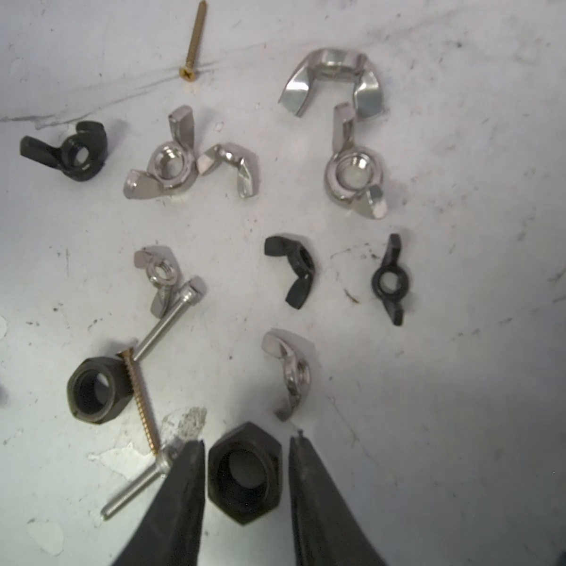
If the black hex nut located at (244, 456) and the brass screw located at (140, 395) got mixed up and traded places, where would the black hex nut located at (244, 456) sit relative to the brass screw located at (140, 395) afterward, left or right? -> left
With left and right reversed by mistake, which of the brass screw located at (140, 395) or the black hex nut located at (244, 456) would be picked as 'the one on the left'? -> the black hex nut
